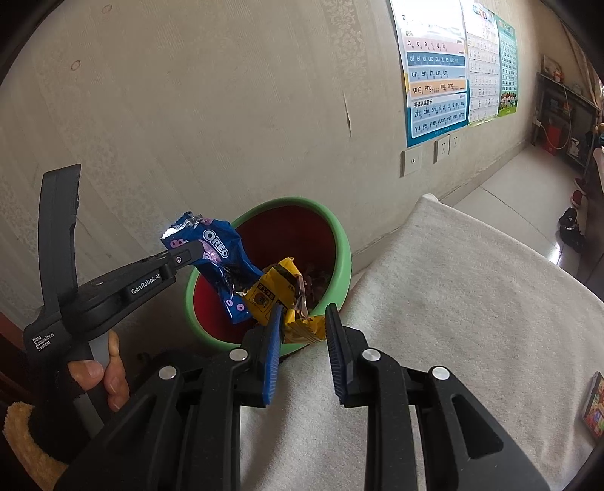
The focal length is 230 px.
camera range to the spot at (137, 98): 23.4 cm.
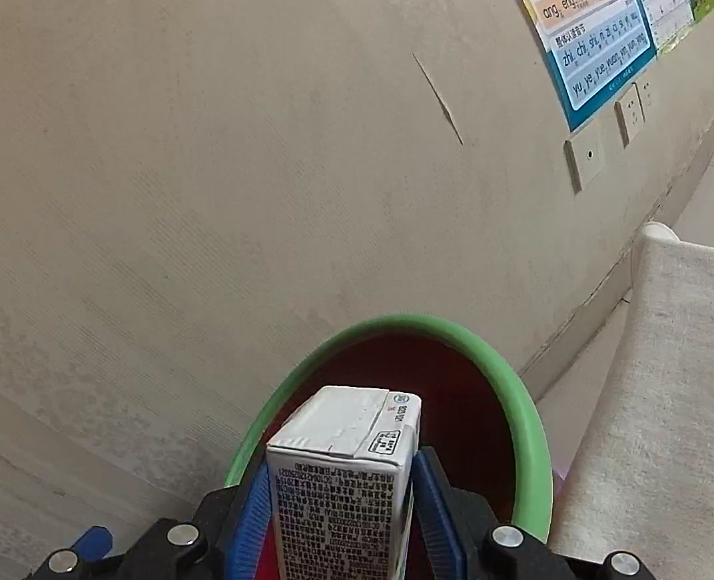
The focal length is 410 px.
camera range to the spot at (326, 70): 33.0 cm.
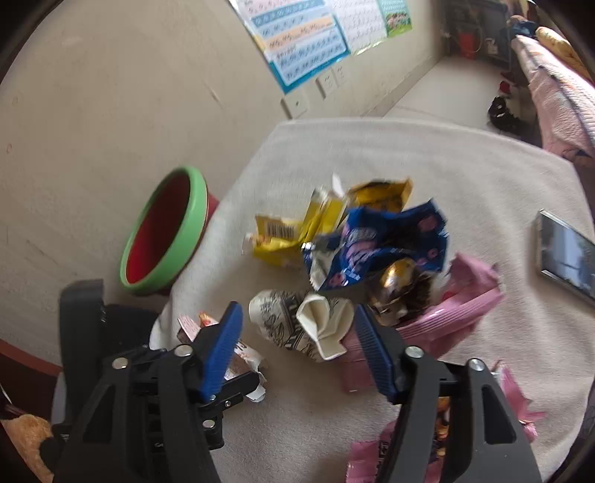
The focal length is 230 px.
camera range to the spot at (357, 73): 71.9 cm.
